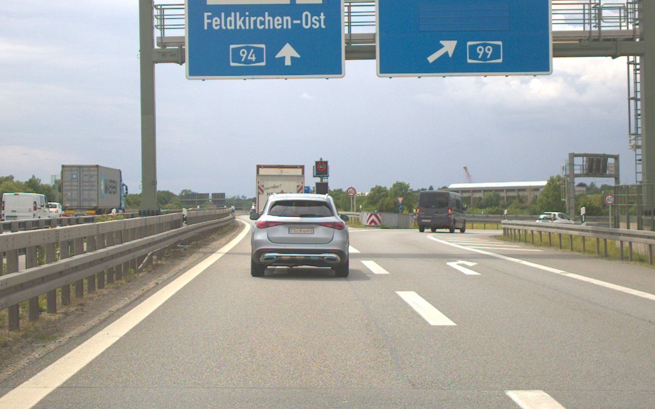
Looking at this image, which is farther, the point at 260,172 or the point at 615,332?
the point at 260,172

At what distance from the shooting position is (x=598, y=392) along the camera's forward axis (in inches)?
434

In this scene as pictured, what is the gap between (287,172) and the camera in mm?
63386

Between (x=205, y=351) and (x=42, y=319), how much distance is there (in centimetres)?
455

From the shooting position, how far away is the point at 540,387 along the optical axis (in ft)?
37.2

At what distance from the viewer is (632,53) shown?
42.8m

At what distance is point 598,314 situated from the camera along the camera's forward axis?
745 inches

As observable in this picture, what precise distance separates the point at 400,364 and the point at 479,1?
3064 cm

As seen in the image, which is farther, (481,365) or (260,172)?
(260,172)

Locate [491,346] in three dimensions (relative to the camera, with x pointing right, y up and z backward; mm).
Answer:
(1699, -1461, -14597)

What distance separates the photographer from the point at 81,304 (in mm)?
20172

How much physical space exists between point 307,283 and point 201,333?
9582mm

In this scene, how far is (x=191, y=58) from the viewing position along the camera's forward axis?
139ft

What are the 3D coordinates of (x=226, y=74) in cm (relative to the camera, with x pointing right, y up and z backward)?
(-304, 388, -4200)

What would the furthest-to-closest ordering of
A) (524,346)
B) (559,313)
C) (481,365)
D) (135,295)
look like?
(135,295) > (559,313) > (524,346) > (481,365)

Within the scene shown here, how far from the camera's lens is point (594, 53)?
42.8 meters

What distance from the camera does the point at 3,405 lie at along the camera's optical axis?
10.0 metres

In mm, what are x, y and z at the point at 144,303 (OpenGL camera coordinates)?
(-2593, -1394, -19883)

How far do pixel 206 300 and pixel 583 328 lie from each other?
6.32 m

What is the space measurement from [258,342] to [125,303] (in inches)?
244

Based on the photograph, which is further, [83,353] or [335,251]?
[335,251]

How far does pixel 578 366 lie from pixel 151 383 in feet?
13.0

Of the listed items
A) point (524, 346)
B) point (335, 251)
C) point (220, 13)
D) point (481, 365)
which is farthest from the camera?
point (220, 13)
